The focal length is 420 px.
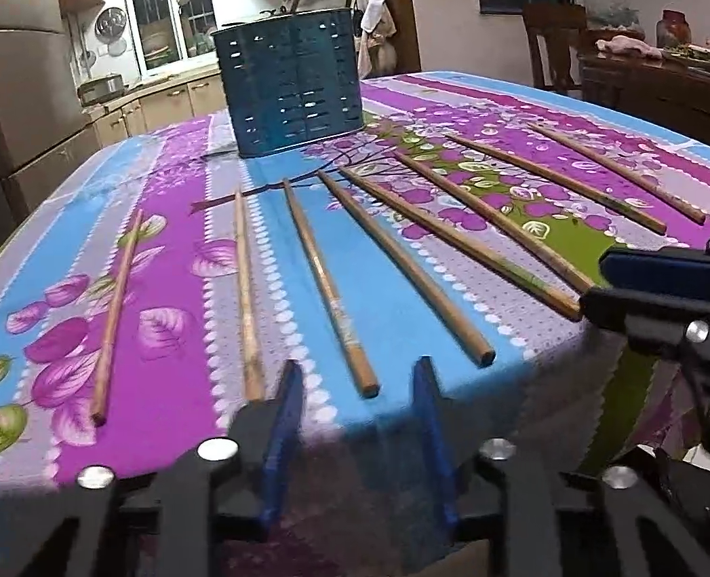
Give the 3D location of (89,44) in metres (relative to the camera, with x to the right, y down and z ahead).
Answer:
(-2.194, -1.953, 2.476)

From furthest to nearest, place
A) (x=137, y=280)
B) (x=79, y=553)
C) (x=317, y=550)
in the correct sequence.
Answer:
(x=137, y=280) → (x=317, y=550) → (x=79, y=553)

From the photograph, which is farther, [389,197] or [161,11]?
[161,11]

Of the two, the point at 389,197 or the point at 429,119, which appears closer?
the point at 389,197

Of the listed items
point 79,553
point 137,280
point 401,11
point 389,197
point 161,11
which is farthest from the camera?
point 161,11

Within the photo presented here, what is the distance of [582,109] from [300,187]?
39.3 cm

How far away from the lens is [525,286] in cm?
18.3

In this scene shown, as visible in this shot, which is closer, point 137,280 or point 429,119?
point 137,280

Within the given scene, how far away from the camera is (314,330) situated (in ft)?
0.59

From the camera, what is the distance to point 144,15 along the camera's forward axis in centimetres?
264.7

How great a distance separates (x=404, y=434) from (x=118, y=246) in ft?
0.85

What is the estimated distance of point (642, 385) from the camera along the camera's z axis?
0.17 metres

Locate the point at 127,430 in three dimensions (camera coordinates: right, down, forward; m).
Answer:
(-0.090, 0.058, 0.142)

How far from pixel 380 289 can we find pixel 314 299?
0.103ft

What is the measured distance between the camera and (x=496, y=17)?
1558 mm

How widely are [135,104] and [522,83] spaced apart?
251.0cm

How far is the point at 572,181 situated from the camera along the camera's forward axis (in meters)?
0.26

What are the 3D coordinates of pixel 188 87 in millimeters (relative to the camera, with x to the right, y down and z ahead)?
(-1258, -1488, 2703)

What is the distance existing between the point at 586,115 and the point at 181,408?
52.0 cm

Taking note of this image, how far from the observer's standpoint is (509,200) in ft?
0.84

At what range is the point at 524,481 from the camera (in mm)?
68

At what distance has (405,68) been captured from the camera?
62.22 inches

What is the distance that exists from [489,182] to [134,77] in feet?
11.76
